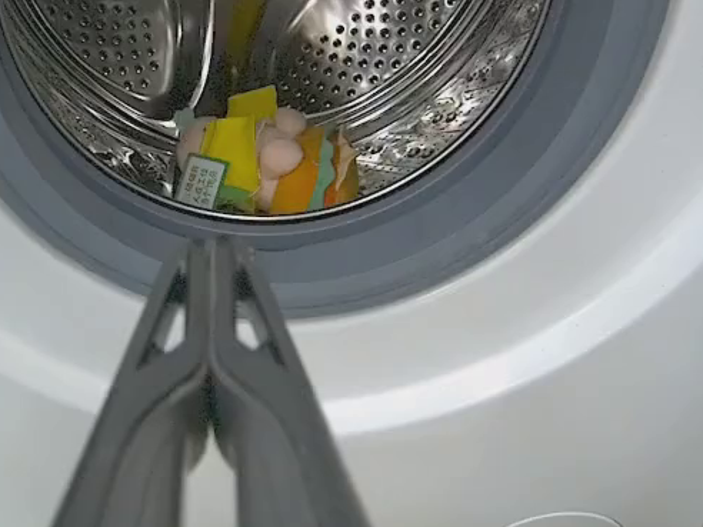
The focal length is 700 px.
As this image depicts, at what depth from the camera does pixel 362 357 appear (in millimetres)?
436

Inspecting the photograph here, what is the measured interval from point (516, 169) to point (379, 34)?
0.281 meters

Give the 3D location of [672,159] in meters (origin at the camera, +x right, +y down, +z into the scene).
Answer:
(0.160, -0.054, 0.383)

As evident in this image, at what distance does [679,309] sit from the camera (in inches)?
16.44

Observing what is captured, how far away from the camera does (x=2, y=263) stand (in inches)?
14.19

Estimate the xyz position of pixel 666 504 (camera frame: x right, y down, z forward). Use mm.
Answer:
(215, 168, 537)

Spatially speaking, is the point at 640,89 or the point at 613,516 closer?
the point at 640,89

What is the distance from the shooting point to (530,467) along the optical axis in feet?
1.604

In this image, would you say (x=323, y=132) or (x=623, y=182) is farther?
(x=323, y=132)

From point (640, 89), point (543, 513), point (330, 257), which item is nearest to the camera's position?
point (640, 89)

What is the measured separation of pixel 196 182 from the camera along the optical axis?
0.550m

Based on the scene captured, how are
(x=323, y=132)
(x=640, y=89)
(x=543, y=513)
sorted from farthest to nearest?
(x=323, y=132), (x=543, y=513), (x=640, y=89)

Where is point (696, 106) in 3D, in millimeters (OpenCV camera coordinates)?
(165, -77, 367)

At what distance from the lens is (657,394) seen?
1.512 feet

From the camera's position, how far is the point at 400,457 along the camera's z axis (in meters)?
0.465

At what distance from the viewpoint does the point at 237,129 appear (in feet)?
1.875

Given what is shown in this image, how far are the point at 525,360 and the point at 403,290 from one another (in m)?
0.088

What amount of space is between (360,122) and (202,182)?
16.8 cm

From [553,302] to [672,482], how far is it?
0.184 m

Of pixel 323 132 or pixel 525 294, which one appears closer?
pixel 525 294

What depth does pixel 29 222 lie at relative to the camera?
0.346 meters

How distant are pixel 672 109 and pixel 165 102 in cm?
40.4

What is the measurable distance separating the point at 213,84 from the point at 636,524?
0.485 metres
